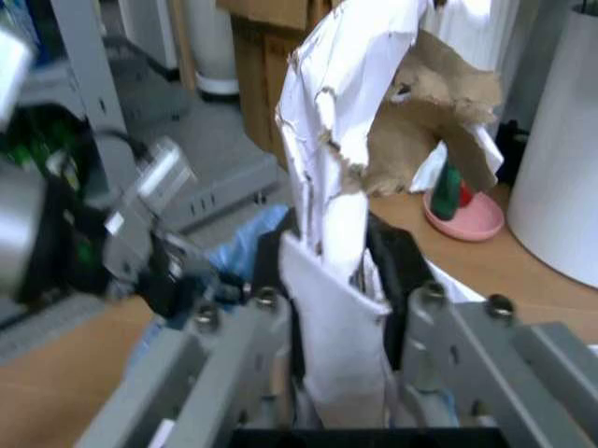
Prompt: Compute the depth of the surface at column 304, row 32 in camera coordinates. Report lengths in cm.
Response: 79.3

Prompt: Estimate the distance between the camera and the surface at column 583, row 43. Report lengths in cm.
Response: 60.6

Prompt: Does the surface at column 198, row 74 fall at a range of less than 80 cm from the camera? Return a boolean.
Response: False

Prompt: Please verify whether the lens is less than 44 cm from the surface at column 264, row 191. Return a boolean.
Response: False

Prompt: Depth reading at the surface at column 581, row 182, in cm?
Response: 63.9

